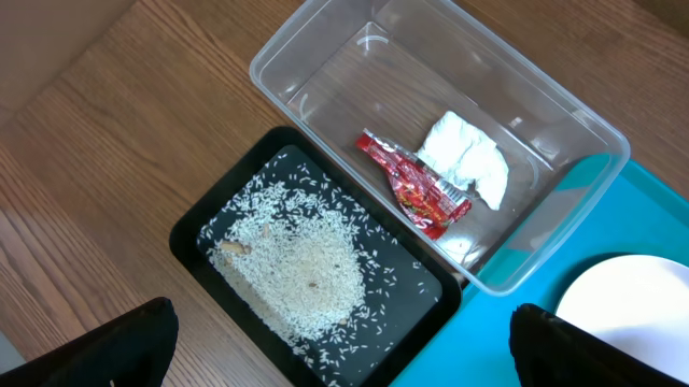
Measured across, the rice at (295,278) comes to 189 millimetres.
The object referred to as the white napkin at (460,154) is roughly 98 millimetres long.
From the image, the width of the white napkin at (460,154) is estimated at 62 millimetres.
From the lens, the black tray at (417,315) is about 383 millimetres away.
